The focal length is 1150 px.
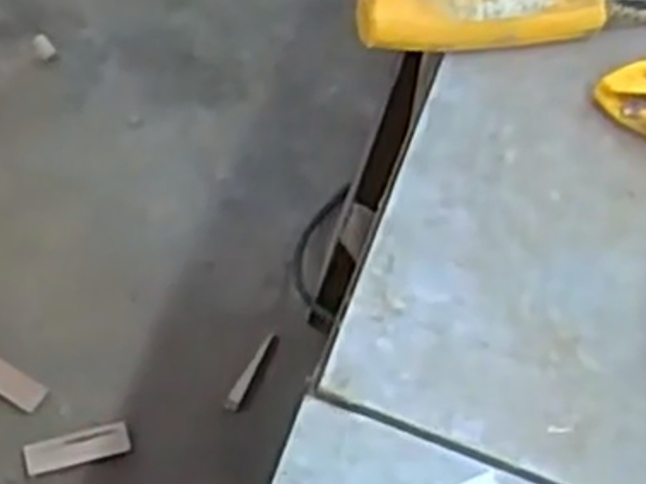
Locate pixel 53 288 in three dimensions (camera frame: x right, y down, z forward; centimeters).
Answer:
(-28.4, 4.9, 120.6)

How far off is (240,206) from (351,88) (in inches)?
8.10

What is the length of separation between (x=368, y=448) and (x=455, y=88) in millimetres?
170

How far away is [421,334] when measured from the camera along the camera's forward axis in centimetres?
46.2

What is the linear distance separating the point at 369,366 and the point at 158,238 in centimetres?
81.6

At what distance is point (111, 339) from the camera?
3.885ft

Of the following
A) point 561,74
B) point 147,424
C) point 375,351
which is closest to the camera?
point 375,351

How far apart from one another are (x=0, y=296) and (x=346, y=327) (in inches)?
31.88

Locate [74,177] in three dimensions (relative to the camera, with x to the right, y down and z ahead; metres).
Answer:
(-0.275, -0.072, 1.267)

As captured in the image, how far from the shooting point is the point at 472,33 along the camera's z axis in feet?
1.681

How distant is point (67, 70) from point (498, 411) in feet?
3.308

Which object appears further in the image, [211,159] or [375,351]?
[211,159]

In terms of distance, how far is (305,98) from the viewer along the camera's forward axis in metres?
1.366

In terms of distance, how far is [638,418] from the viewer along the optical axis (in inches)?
18.02

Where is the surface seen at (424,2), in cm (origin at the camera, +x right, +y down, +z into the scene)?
(4.4, -10.3, 50.3)

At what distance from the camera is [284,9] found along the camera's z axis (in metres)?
1.394

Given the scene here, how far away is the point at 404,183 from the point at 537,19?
0.100 m

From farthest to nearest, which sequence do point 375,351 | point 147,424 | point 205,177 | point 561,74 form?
point 205,177 → point 147,424 → point 561,74 → point 375,351

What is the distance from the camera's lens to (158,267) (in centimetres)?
122.8

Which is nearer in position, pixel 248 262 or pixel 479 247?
pixel 479 247

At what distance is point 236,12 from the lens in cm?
138.7

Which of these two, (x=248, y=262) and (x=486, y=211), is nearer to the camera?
(x=486, y=211)

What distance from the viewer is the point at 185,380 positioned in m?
1.177
